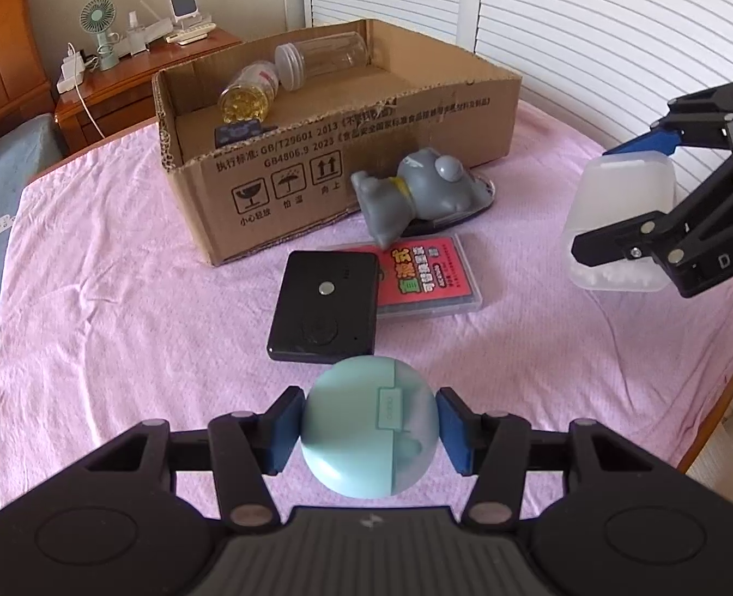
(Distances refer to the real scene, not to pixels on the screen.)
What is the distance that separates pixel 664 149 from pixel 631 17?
1.206ft

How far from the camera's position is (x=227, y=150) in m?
0.19

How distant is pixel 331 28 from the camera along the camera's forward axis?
1.262ft

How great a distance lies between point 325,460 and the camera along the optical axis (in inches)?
5.06

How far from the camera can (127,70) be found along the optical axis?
0.74m

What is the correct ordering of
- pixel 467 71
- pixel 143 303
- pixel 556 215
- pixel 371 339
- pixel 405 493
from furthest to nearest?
pixel 467 71
pixel 556 215
pixel 143 303
pixel 371 339
pixel 405 493

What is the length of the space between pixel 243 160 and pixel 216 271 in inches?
3.01

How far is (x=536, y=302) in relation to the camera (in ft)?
0.73

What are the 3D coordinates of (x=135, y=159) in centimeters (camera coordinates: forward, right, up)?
(33.8, -22.9, 13.7)

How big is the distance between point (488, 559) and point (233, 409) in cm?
16.4

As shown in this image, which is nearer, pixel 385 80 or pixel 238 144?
pixel 238 144

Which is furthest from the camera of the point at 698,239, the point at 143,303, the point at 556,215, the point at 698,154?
the point at 698,154

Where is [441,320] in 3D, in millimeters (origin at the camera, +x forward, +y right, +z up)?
(219, 41, -12)

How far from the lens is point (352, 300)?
8.02 inches

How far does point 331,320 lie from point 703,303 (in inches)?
10.20

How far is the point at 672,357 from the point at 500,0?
624mm

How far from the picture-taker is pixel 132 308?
8.89 inches

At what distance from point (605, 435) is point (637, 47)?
56.0 cm

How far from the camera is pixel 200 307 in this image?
0.746ft

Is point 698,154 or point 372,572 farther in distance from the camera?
point 698,154

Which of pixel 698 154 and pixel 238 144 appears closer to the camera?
pixel 238 144

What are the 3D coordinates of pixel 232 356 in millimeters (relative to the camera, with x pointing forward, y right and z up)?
(207, -72, -31)

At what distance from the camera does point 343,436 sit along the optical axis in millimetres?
130
